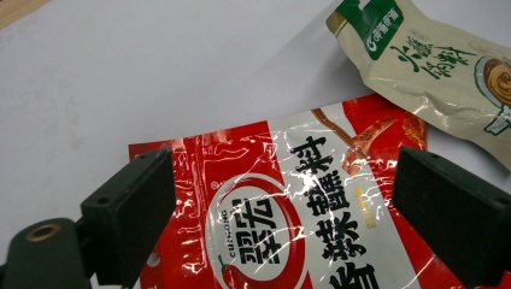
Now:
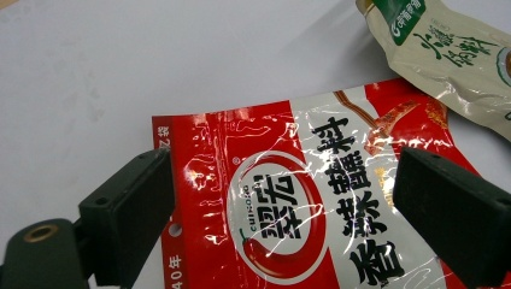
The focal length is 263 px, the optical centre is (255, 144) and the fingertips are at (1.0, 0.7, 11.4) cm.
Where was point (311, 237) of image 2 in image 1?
[290, 262]
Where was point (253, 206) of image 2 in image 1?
[232, 231]
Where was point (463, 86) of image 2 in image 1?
[440, 99]
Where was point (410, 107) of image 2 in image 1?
[387, 124]
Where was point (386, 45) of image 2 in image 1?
[360, 62]
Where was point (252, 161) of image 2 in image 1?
[230, 185]
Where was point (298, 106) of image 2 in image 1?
[276, 126]
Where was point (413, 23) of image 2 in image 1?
[391, 35]
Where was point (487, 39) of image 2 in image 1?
[466, 48]
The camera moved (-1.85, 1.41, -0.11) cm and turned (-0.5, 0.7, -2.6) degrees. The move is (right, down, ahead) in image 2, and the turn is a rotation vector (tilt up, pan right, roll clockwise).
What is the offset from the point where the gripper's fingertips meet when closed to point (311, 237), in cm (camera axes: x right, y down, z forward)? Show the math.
Same point in image 1: (290, 262)
Lens distortion: small
Without the rotation = (290, 262) rotated by (0.5, -0.7, 2.6) degrees = (281, 260)
Parallax in x = 281 − 311 = -30 px
Pixels from centre = 281 − 255 = 26 px
Depth = (focal length × move right − pixels from centre × move ahead) / parallax = (263 × (-1.85) − 26 × (-0.11)) / (-30) = (-486.55 − (-2.86)) / (-30) = -483.69 / (-30) = 16.1 cm
Right of the camera = (x − centre x) × depth / focal length = (311 − 255) × 16.1 / 263 = 3.4 cm
Down from the camera = (y − centre y) × depth / focal length = (237 − 144) × 16.1 / 263 = 5.7 cm
From the fingertips = (right, down, depth) − fingertips = (3.4, 5.7, 16.1) − (1.0, 0.7, 11.4) = (2.4, 5.0, 4.7) cm
Would the fingertips close on that exact spot? no
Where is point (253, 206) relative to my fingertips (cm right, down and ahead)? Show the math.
Same point in image 1: (232, 231)
Lens distortion: small
Without the rotation = (232, 231) rotated by (0.5, -0.7, 2.6) degrees = (225, 227)
Parallax in x = 225 − 253 = -28 px
Pixels from centre = 225 − 255 = -30 px
Depth = (focal length × move right − pixels from centre × move ahead) / parallax = (263 × (-1.85) − (-30) × (-0.11)) / (-28) = (-486.55 − 3.3) / (-28) = -489.85 / (-28) = 17.5 cm
Right of the camera = (x − centre x) × depth / focal length = (253 − 255) × 17.5 / 263 = -0.1 cm
Down from the camera = (y − centre y) × depth / focal length = (206 − 144) × 17.5 / 263 = 4.1 cm
From the fingertips = (right, down, depth) − fingertips = (-0.1, 4.1, 17.5) − (1.0, 0.7, 11.4) = (-1.1, 3.4, 6.1) cm
Would the fingertips close on that exact spot? no
